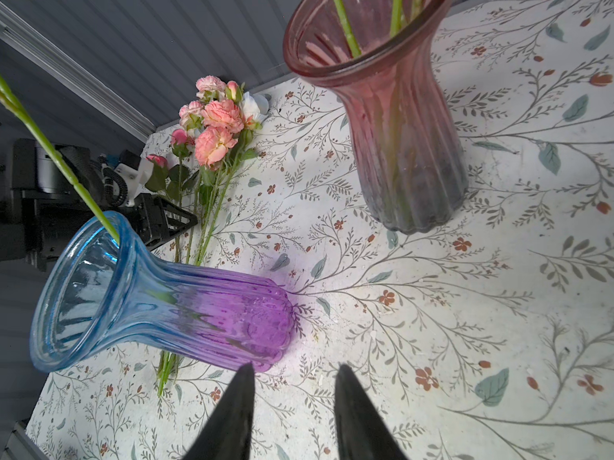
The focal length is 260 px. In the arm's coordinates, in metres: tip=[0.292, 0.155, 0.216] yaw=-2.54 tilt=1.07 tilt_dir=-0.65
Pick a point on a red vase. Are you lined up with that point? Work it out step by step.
Red vase: pixel (406, 144)
Going straight down, the gripper lands at: (397, 383)
Offset right in the image ≈ 0.057 m
Offset up in the image ≈ 0.140 m
Image right, in the arm's axes = (cos(yaw), sin(yaw)) = (cos(-2.54), sin(-2.54)) = (-0.824, -0.566)
Image up, in the arm's axes = (-sin(yaw), cos(yaw)) = (0.566, -0.824)
Move = offset right * image right + offset up * image up = 0.057 * (-0.824, -0.566) + 0.140 * (0.566, -0.824) = (0.032, -0.148) m
Target = tip + move = (0.292, 0.155) + (0.032, -0.148) = (0.324, 0.007) m
Length of the move = sqrt(0.032^2 + (-0.148)^2) = 0.151 m
Lined up (within 0.02 m)? 0.151 >= 0.02, so no
